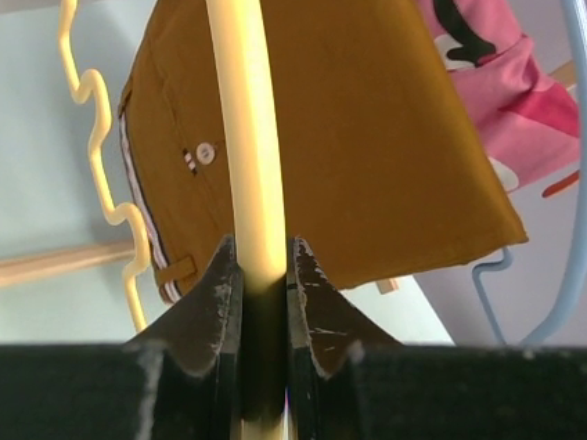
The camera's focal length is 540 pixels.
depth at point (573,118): 41.4 centimeters
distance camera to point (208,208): 39.2 centimeters
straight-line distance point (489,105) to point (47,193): 42.8 centimeters
